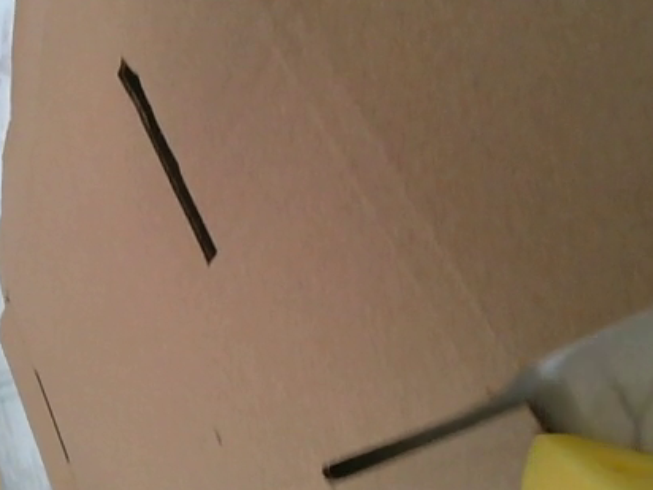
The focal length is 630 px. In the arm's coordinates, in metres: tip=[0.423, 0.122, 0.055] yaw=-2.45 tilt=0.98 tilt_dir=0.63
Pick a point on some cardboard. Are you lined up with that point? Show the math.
Cardboard: pixel (379, 114)
Going straight down, the gripper lands at: (445, 372)
Offset right in the image ≈ -0.020 m
Offset up in the image ≈ 0.044 m
Image right, in the arm's axes = (cos(yaw), sin(yaw)) = (cos(-2.45), sin(-2.45)) = (-0.770, -0.638)
Image up, in the arm's axes = (-sin(yaw), cos(yaw)) = (0.638, -0.770)
Move = offset right × image right + offset up × image up = -0.020 × (-0.770, -0.638) + 0.044 × (0.638, -0.770) = (0.043, -0.021) m
New position = tip + move = (0.423, 0.122) + (0.043, -0.021) = (0.466, 0.101) m
Length of the move = √(0.043² + (-0.021)²) = 0.048 m
Lined up (within 0.02 m)? 0.048 ≥ 0.02, so no
